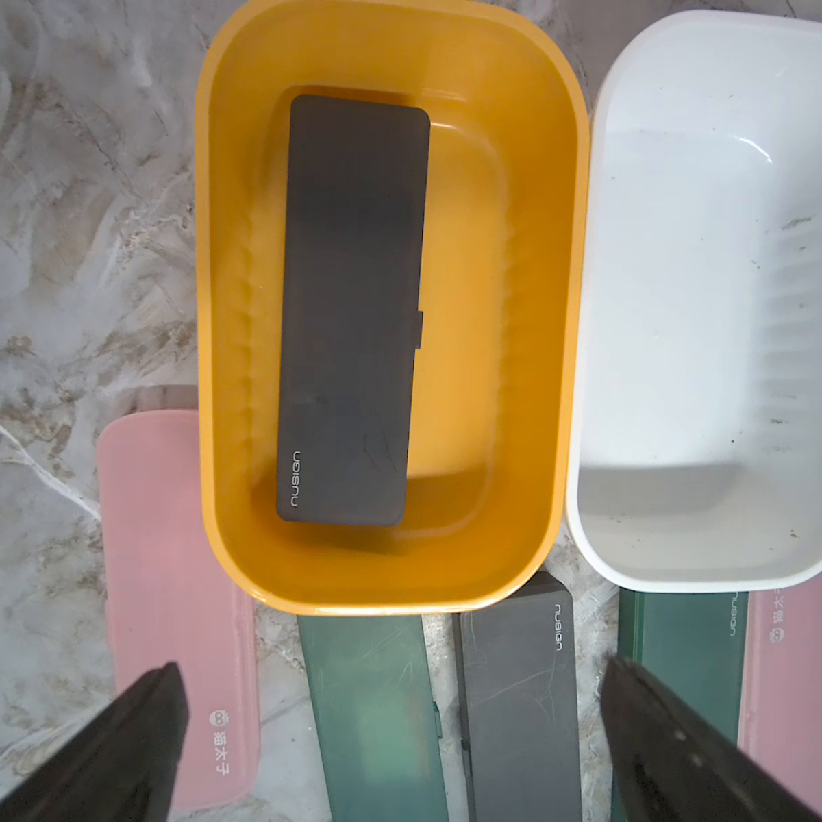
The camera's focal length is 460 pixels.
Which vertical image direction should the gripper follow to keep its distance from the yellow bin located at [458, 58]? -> down
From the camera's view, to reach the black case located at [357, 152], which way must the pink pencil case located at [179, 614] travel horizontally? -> right
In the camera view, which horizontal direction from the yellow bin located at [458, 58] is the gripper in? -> left
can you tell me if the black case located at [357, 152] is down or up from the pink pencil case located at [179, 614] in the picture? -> up
